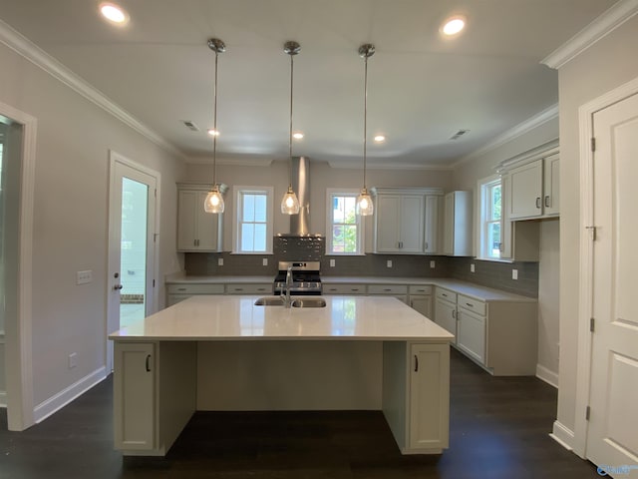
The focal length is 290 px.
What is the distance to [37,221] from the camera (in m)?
2.25

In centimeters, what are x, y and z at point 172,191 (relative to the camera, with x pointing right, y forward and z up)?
(-220, 441, 73)

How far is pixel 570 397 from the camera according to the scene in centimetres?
205

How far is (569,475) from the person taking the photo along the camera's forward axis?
1.80 m

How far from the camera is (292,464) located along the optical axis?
1.86m

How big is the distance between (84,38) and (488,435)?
4053 millimetres

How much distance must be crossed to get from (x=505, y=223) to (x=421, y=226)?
1.53 meters

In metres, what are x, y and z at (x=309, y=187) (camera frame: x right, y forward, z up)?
(-0.16, 4.82, 0.86)

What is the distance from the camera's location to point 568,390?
2.06 meters

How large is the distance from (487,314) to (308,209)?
2887mm

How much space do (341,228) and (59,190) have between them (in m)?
3.66

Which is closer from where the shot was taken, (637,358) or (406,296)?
(637,358)

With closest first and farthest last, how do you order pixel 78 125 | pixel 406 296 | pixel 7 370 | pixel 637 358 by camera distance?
pixel 637 358 → pixel 7 370 → pixel 78 125 → pixel 406 296

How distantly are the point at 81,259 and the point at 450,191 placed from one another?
5161 millimetres

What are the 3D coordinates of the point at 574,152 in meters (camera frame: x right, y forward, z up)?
(1.77, 2.03, 0.61)

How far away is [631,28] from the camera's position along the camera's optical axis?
5.55 ft

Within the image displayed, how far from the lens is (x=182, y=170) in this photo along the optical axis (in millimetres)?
4730

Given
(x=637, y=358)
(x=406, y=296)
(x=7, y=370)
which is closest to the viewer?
(x=637, y=358)

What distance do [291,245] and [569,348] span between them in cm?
370

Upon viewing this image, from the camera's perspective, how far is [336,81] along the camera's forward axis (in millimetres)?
2514

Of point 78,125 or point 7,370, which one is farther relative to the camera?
point 78,125

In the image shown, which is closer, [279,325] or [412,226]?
[279,325]

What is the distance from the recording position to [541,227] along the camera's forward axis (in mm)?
3115
